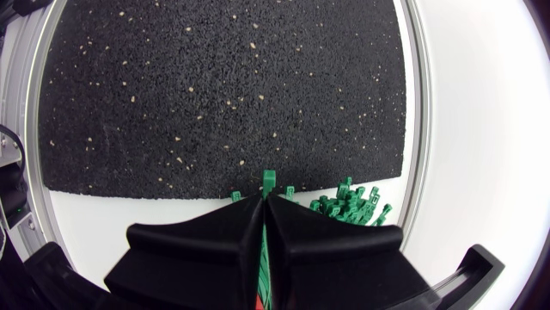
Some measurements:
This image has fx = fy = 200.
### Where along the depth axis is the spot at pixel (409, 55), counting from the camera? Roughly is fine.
approximately 35 cm

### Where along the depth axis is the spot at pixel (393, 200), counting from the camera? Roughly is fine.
approximately 36 cm

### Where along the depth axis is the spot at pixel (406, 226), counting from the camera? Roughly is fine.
approximately 37 cm

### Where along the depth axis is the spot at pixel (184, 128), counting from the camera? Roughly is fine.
approximately 18 cm

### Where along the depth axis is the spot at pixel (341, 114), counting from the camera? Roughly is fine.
approximately 25 cm

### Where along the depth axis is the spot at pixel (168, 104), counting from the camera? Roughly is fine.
approximately 17 cm

